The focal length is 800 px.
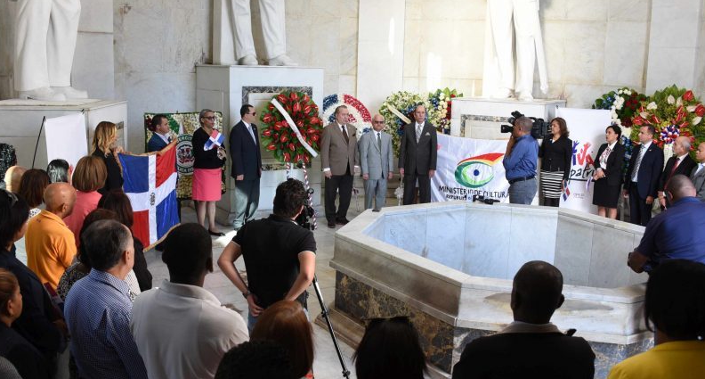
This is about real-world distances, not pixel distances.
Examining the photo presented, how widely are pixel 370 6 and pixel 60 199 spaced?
8.78 m

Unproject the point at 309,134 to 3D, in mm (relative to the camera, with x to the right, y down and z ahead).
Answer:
(-556, -710, 10277)

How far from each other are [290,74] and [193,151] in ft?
6.35

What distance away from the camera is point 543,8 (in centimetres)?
1201

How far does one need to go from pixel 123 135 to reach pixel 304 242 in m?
4.80

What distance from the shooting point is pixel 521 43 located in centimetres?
1137

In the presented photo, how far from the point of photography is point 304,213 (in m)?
4.83

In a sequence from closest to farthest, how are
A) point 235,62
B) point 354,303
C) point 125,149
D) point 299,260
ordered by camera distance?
point 299,260 < point 354,303 < point 125,149 < point 235,62

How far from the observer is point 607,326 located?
508 cm

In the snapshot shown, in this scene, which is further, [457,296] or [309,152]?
[309,152]

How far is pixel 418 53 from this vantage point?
503 inches

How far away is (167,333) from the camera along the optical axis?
9.23 ft

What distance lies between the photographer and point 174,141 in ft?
26.3

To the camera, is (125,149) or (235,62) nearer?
(125,149)

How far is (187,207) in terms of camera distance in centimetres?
1105

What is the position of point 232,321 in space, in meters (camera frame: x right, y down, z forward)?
(-0.42, 0.47, 2.82)

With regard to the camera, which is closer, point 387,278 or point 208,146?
point 387,278

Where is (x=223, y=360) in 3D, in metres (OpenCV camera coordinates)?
(-0.33, 0.44, 2.06)

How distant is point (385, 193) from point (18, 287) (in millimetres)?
8505

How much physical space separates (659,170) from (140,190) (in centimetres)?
575

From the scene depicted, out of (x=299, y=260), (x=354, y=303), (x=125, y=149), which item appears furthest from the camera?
(x=125, y=149)

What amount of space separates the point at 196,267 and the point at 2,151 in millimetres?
2828

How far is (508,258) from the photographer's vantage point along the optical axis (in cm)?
745
